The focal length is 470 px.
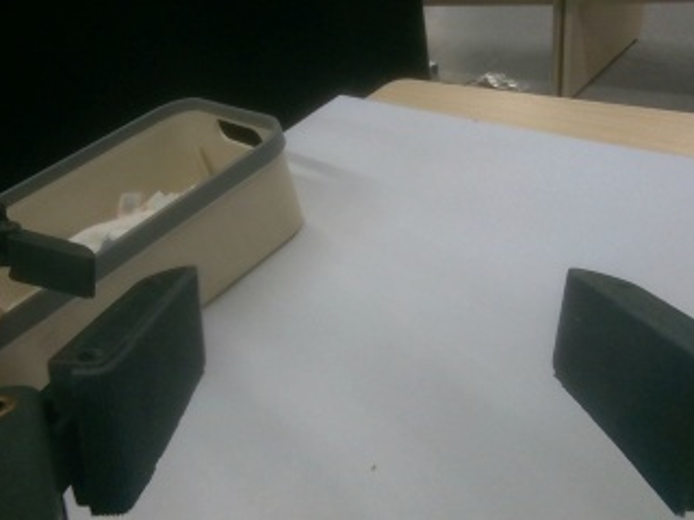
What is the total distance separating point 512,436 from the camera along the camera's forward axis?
9.10 inches

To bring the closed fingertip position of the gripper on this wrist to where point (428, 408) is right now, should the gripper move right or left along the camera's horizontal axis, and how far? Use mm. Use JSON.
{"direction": "right", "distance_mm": 37}

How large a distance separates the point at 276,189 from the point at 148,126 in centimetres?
18.6

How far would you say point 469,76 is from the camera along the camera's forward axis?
2065mm

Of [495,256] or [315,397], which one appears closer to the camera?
[315,397]

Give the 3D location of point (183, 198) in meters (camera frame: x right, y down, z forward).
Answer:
(-0.107, -0.040, 0.306)

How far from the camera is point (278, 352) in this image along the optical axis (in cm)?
30.8

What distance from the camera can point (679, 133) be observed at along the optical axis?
1.314 feet

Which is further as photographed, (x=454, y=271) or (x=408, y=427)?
(x=454, y=271)

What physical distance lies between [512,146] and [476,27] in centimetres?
238.7

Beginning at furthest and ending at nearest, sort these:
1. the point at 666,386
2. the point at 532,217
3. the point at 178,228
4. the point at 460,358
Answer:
the point at 532,217, the point at 178,228, the point at 460,358, the point at 666,386

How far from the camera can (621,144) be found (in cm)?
40.8

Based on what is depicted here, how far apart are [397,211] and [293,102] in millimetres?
883

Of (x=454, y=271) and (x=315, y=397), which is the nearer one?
(x=315, y=397)

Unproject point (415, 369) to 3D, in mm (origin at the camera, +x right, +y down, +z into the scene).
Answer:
(39, 63, 273)

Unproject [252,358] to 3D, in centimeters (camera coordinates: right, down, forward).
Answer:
(-6.2, 6.5, 30.9)

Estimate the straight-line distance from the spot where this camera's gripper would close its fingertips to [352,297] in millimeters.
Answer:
215

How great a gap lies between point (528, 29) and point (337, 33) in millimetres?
1525

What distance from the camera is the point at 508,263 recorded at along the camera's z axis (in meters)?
0.31

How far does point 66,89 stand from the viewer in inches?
32.92

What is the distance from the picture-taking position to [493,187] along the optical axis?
1.237 feet

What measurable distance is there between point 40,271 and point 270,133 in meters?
0.21

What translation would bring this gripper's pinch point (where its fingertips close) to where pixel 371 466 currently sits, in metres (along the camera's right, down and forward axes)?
(0.006, 0.097, 0.124)

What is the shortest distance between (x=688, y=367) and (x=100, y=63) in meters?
1.00

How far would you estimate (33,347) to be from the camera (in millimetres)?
271

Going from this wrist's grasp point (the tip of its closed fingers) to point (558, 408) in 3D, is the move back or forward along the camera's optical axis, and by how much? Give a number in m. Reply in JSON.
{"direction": "forward", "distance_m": 0.123}

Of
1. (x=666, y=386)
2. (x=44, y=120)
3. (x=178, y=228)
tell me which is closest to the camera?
(x=666, y=386)
